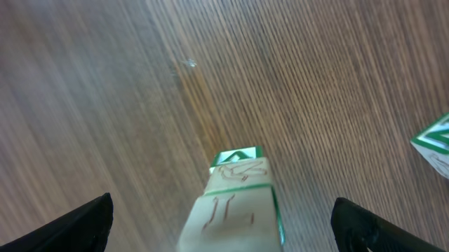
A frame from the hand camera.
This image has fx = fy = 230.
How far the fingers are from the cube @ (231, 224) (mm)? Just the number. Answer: 21
